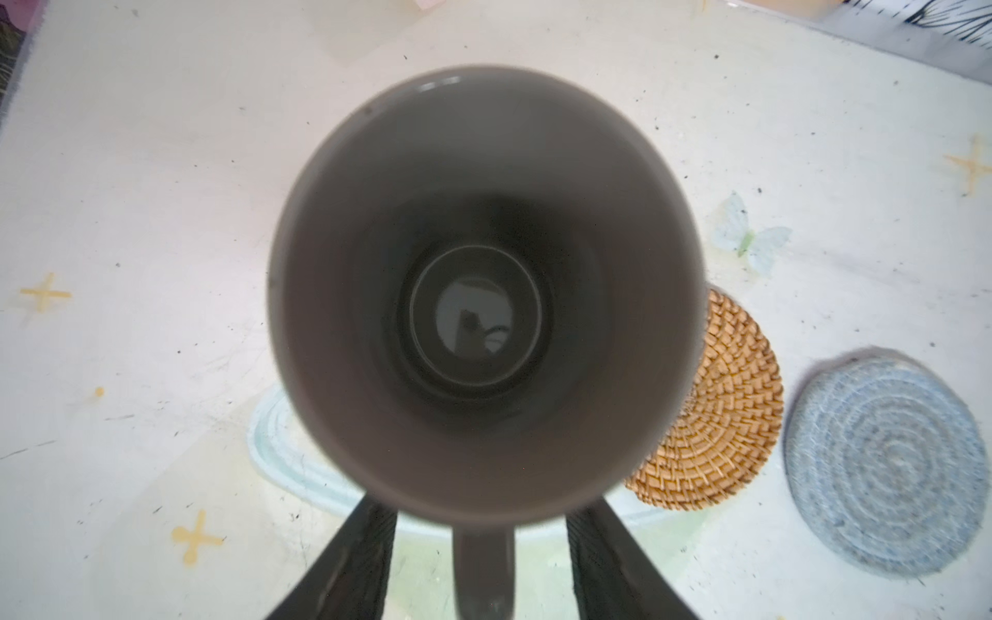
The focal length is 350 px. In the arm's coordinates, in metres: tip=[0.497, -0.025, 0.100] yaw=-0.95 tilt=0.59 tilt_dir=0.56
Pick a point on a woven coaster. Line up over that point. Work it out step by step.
Woven coaster: pixel (718, 444)
Going straight down, the gripper lands at: (480, 500)
Error right in the picture ≈ 0.126 m
Error up in the picture ≈ -0.009 m (measured parallel to the ground, though from here the point appears above the landing spot)
Picture right, in the arm's axes = (cos(yaw), sin(yaw)) = (cos(-0.95), sin(-0.95)) = (0.582, -0.813)
Picture up, in the arm's axes = (-sin(yaw), cos(yaw)) = (0.813, 0.582)
Move = error right × picture right + error up × picture up = 0.126 × (0.582, -0.813) + (-0.009) × (0.813, 0.582) = (0.066, -0.108) m
Target = tip + move = (0.497, -0.025) + (0.066, -0.108) = (0.563, -0.133) m
Length of the move = √(0.066² + (-0.108)²) = 0.127 m
Lined up before the move (within 0.02 m)? 0.127 ≥ 0.02, so no
